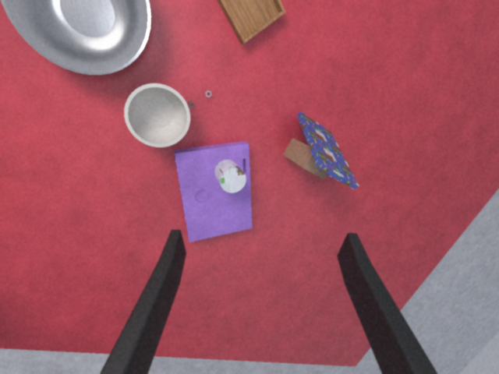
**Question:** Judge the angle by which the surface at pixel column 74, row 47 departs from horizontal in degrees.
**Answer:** 37 degrees

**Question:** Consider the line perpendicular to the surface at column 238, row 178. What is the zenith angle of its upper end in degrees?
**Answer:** 0 degrees

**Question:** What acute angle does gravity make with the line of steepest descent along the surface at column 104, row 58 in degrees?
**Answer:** 45 degrees

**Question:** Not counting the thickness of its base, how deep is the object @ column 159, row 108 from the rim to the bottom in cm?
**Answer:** 4.5 cm

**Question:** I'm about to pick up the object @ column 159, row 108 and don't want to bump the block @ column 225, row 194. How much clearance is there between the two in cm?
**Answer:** 2.6 cm

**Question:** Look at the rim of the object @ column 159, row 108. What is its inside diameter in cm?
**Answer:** 8.3 cm

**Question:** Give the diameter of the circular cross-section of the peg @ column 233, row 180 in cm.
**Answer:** 4.6 cm

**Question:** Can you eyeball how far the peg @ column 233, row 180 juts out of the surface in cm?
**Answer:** 4.7 cm

